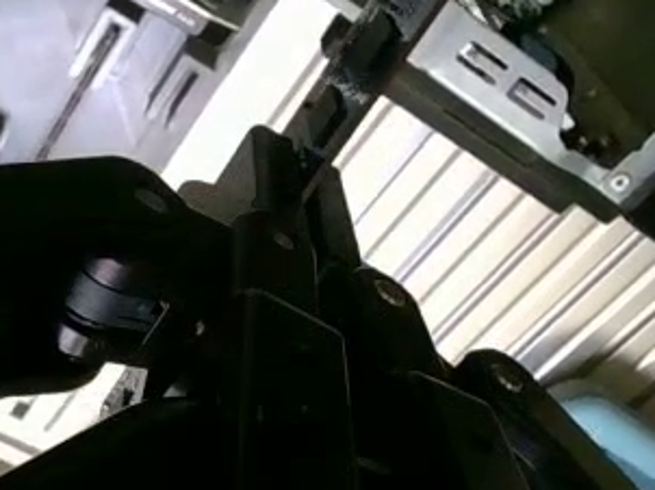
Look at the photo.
Q: For this image, determine the depth of pixel 3,18.
[A] 34.7 centimetres
[B] 19.4 centimetres
A: [A]
Q: I'm trying to tell which is farther from the camera, pixel 647,243 or pixel 371,278.
[A] pixel 371,278
[B] pixel 647,243
A: [B]
Q: Find the distance between pixel 582,237 and the camera.
[A] 15.8 centimetres
[B] 42.5 centimetres
[C] 26.0 centimetres
[D] 69.7 centimetres
A: [B]
Q: Estimate the camera's range to pixel 597,239.
[A] 42.5 centimetres
[B] 87.7 centimetres
[C] 20.6 centimetres
A: [A]
Q: Compute the depth of pixel 341,272 in camera coordinates.
[A] 6.8 centimetres
[B] 41.7 centimetres
[C] 12.5 centimetres
[D] 22.8 centimetres
A: [C]
Q: Looking at this photo, what's the depth of pixel 517,259?
[A] 25.9 centimetres
[B] 43.1 centimetres
A: [B]
Q: What distance separates pixel 647,243 from pixel 582,237?
[A] 1.5 centimetres
[B] 3.2 centimetres
[C] 6.7 centimetres
A: [B]
